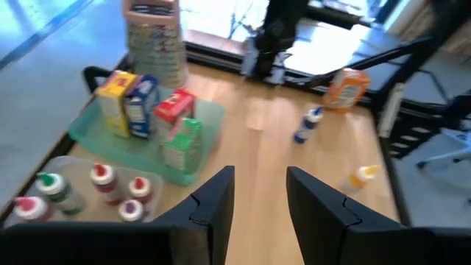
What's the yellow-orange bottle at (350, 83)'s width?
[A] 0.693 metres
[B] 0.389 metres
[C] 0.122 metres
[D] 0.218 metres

C

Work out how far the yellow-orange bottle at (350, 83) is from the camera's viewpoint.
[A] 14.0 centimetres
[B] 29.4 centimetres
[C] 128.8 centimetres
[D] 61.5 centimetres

D

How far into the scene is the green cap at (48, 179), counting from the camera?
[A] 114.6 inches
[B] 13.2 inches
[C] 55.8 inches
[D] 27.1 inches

B

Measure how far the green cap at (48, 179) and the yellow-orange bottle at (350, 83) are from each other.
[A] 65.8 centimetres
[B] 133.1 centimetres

A

